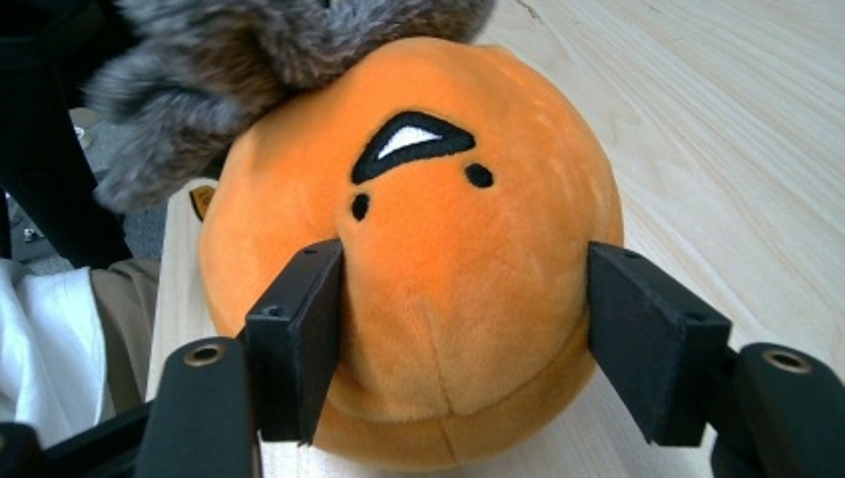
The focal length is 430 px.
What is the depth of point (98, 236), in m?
0.424
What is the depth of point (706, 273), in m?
0.175
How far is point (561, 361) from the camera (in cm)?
9.0
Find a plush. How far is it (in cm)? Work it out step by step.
Pixel: (433, 162)
Opposite edges: (323, 91), (525, 436)
Size in pixels = √((525 − 323)² + (436 − 91)²) = 400 px
Physical size ≈ 9.0 cm
Depth = focal length × physical size / size in pixels = 430 × 9.0 / 400 = 9.7 cm
